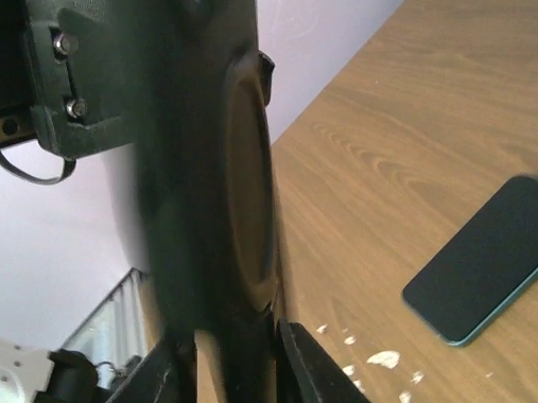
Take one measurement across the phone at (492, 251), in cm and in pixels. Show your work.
True span ≈ 7.1 cm
Opposite edges: (465, 225), (527, 286)
Apparent span = √((527 - 465)² + (286 - 225)²) = 87 px
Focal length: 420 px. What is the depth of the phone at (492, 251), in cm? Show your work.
Distance from the camera = focal length · true span / apparent span = 420 · 7.1 / 87 = 34.3 cm
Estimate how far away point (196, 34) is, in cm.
6.1
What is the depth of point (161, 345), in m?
0.079
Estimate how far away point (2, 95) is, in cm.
13.9
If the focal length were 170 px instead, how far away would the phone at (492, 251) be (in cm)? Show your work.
Distance from the camera = focal length · true span / apparent span = 170 · 7.1 / 87 = 13.9 cm
